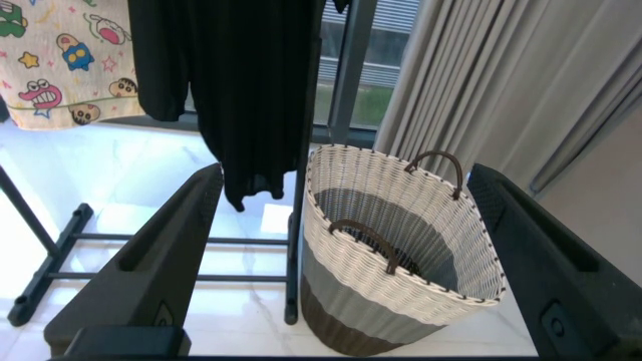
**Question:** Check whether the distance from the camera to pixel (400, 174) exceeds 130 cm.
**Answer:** no

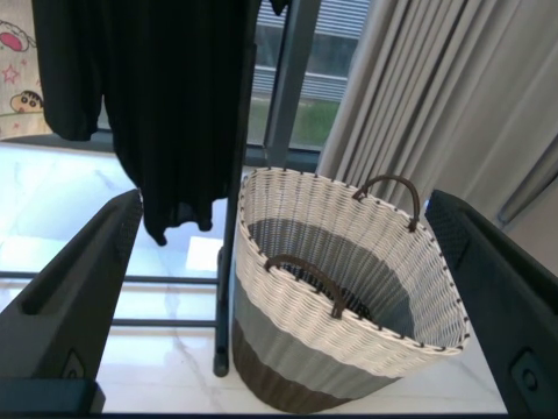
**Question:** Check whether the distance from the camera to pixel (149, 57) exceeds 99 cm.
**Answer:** no

